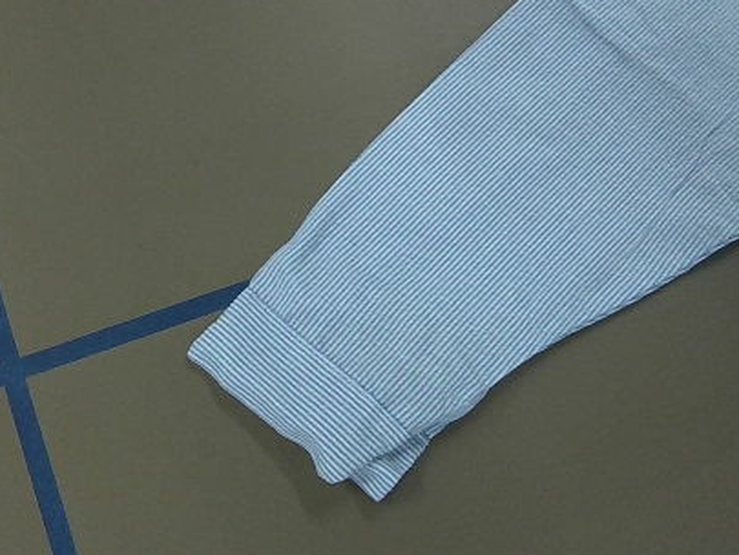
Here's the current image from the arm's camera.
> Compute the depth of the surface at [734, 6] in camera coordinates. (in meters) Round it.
0.48 meters.
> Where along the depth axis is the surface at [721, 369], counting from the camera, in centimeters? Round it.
44 centimeters.
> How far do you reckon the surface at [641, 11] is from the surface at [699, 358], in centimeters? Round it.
19 centimeters.
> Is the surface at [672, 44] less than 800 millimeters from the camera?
Yes.
